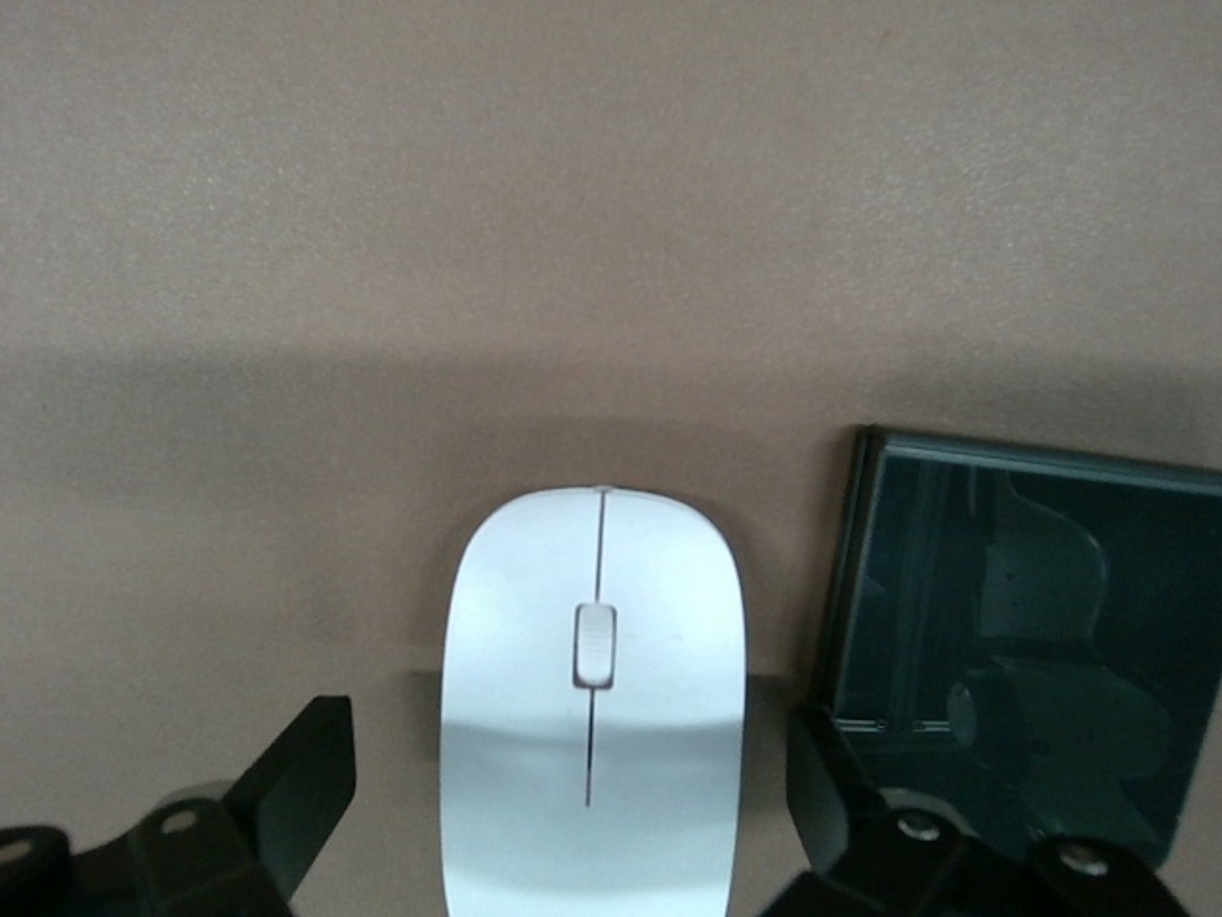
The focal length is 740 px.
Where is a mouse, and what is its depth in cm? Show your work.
Pixel: (596, 660)
Edges: (442, 702), (743, 702)
Size in pixels = 743 − 442 = 301 px
True size ≈ 5.4 cm
Depth = focal length × true size ÷ size in pixels = 740 × 5.4 ÷ 301 = 13.3 cm
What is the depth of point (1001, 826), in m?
0.141
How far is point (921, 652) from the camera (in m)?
0.135
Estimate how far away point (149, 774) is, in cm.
16.3
